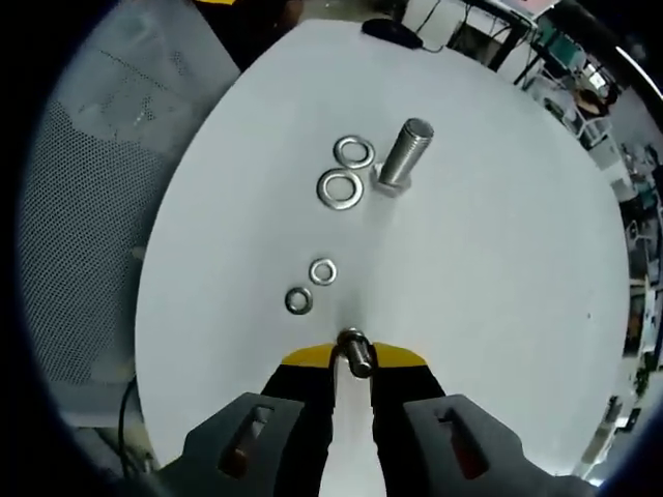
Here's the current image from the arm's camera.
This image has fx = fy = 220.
Estimate, in the real 3D scene, the distance from point column 228, row 226 to point column 270, row 139.
Answer: 0.087 m.
Please report the distance between the lens and point column 290, row 77.
Answer: 0.197 m.
Measure how far point column 290, row 77 and point column 182, row 349 are from each other.
Answer: 0.302 m.
What's the 3D distance point column 356, row 97 to point column 501, row 366?
Answer: 0.313 m.
Is the camera more than 0.07 m away from point column 182, row 349? Yes or no?
Answer: Yes.
